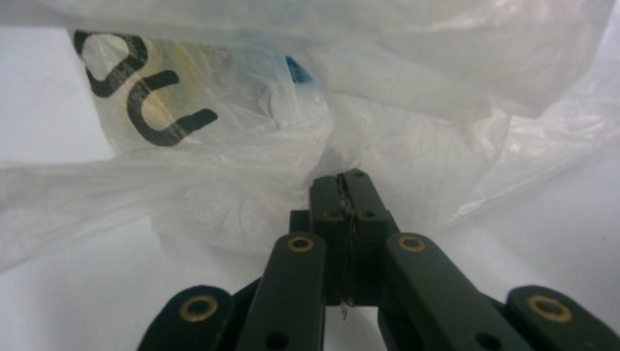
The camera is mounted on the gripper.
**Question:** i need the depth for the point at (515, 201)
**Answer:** 9.5 cm

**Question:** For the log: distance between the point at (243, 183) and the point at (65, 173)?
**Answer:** 6.7 cm

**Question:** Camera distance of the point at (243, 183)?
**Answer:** 10.8 cm

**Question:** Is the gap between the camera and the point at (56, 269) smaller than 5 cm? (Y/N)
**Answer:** N

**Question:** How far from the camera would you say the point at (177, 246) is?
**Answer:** 10.2 cm

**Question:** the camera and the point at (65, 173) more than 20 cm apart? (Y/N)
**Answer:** N

